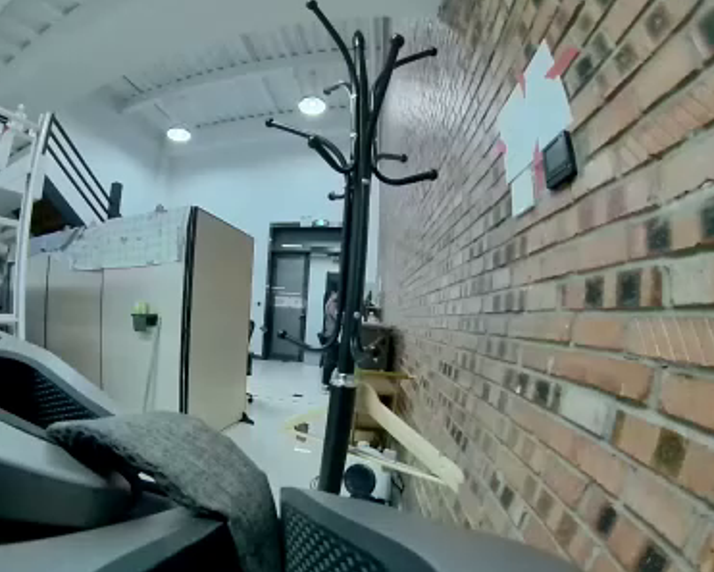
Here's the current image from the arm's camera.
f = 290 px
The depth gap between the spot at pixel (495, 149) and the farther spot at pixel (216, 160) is 180.6 in.
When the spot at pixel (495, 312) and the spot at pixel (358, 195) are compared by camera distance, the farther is the spot at pixel (495, 312).
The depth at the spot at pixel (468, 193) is 41.4 in.
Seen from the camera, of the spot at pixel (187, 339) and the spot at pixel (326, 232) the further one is the spot at pixel (326, 232).
